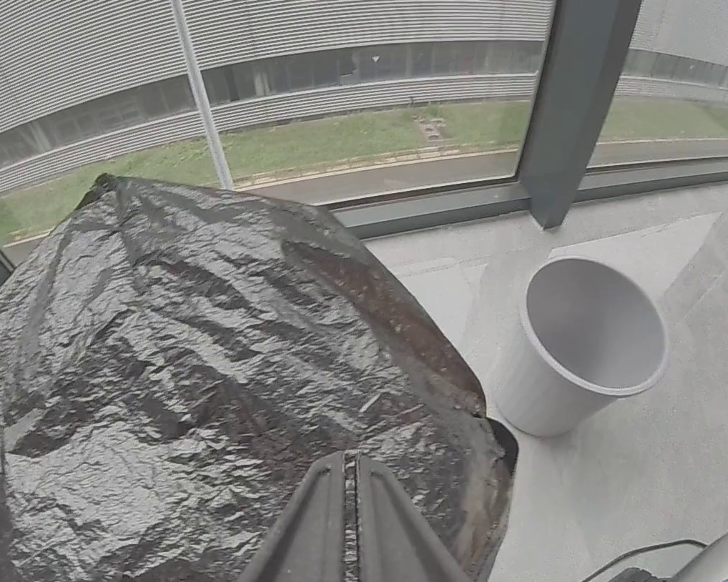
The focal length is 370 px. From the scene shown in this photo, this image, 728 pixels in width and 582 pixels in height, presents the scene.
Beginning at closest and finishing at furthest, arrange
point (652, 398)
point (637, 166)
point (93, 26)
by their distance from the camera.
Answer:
point (93, 26) < point (652, 398) < point (637, 166)

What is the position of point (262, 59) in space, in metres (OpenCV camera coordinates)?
(-0.179, -0.410, 0.573)

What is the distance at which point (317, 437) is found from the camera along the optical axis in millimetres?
128

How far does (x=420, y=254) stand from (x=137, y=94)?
26.48 inches

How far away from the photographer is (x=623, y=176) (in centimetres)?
100.1

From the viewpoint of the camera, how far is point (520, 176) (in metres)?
0.913

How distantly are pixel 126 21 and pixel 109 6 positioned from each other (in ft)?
0.123

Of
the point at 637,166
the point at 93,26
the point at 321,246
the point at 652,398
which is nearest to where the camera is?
the point at 321,246

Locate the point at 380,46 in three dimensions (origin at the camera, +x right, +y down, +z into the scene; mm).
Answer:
(36, -453, 606)

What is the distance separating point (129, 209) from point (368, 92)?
2.053 ft

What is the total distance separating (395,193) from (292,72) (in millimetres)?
393

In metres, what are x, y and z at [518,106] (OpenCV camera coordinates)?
(0.367, -0.428, 0.777)

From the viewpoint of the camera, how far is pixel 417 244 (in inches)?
34.04

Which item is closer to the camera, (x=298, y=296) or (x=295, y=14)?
(x=298, y=296)

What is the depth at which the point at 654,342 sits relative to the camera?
0.447 m

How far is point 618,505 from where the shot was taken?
51.1cm

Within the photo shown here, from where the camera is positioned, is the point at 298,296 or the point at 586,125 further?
the point at 586,125

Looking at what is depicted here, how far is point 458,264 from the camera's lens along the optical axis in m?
0.825

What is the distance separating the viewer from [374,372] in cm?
14.6

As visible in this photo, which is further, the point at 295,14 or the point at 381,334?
the point at 295,14

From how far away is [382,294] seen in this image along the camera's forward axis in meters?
0.176

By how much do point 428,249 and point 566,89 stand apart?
1.536 ft

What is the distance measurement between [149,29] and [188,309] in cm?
61.6
